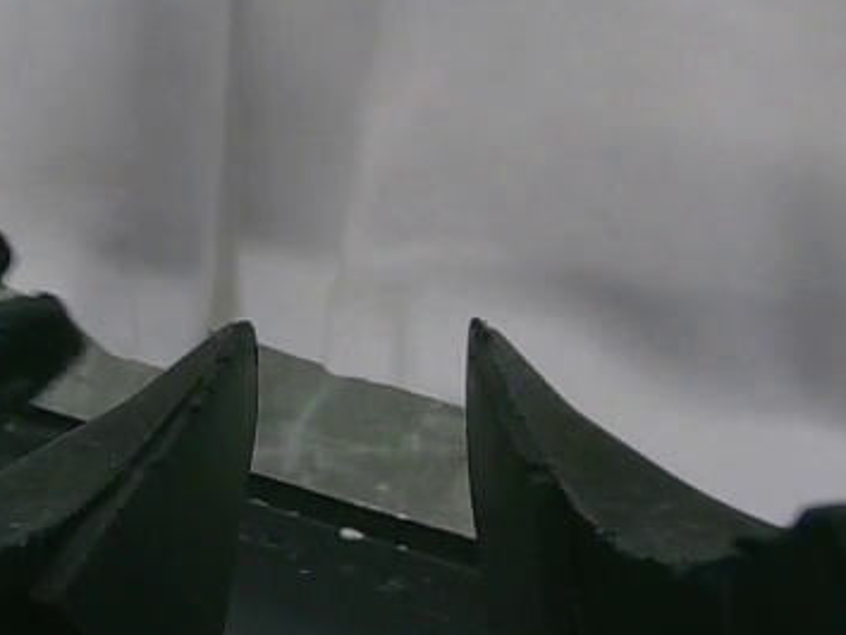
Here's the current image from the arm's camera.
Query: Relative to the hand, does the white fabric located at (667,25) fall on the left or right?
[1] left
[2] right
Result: [2]
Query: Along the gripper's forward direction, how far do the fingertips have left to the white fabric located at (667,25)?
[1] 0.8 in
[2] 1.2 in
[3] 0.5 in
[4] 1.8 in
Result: [4]
